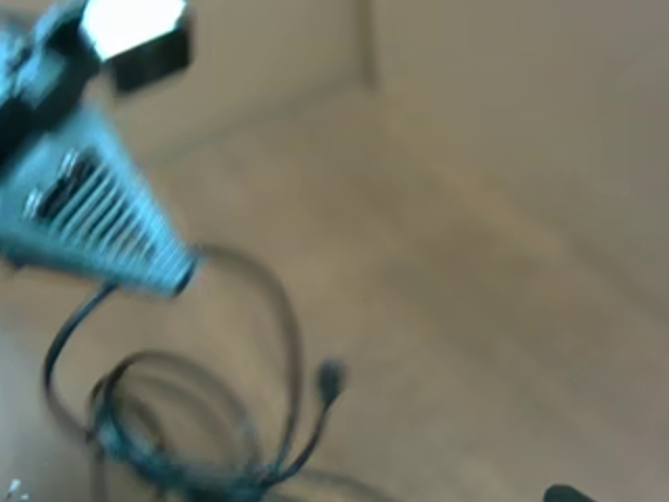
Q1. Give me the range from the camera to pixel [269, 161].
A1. About 1020 millimetres.

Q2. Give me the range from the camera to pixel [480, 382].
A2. About 684 millimetres.

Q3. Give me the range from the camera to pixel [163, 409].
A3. About 698 millimetres.

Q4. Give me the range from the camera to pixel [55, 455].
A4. About 670 millimetres.

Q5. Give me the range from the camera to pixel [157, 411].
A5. About 699 millimetres.

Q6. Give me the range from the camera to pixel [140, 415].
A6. About 697 millimetres.

